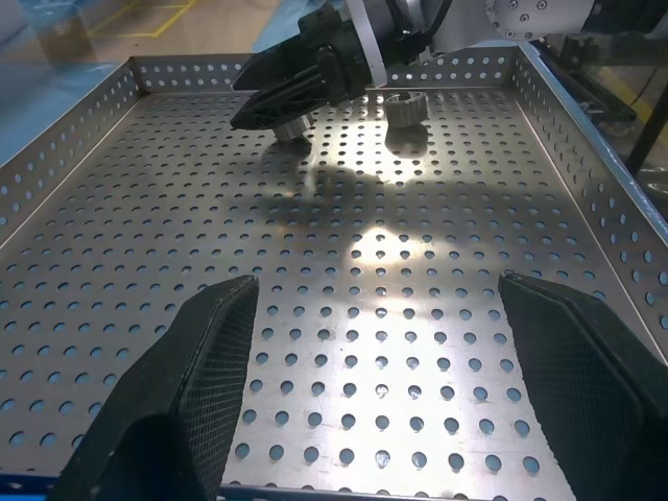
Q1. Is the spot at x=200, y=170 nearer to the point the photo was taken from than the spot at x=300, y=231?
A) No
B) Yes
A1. A)

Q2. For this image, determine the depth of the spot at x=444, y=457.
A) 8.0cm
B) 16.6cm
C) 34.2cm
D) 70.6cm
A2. B)

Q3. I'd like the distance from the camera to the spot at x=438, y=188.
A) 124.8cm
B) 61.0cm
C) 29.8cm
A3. C)

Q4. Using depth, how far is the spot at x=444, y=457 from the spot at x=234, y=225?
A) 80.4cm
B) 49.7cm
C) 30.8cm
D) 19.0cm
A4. D)

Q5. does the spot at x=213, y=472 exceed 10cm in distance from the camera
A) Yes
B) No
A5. B)

